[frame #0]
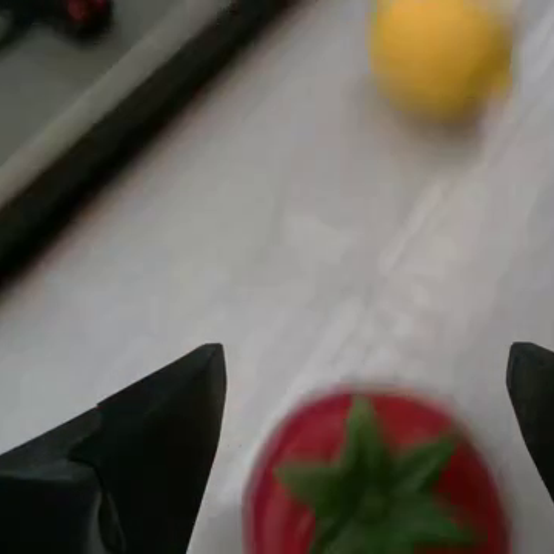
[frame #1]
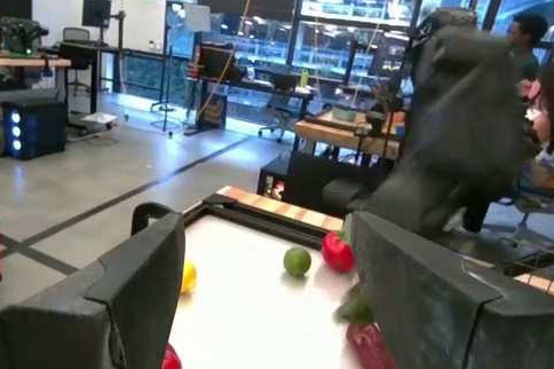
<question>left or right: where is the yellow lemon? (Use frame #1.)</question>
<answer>Left</answer>
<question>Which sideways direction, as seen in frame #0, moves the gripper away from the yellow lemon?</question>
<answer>Left</answer>
